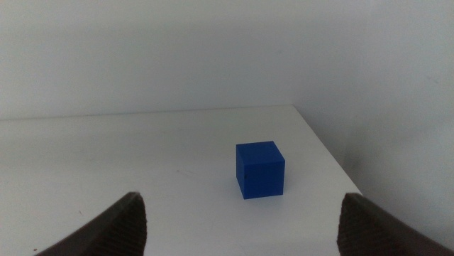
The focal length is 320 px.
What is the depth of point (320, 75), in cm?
66.2
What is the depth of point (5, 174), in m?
0.451
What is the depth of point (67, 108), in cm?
63.2
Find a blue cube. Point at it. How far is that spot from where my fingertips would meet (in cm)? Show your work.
Where the fingertips would meet: at (245, 213), depth ≈ 11.9 cm
Blue cube: at (260, 161), depth ≈ 38.2 cm
Forward = object depth − fingertip depth = 38.2 − 11.9 = 26.3 cm
Right of the fingertips ≈ 3.3 cm
Down from the fingertips ≈ 0.9 cm
Distance = √(forward² + right² + down²) = √(26.3² + 3.3² + 0.9²) = 26.5 cm
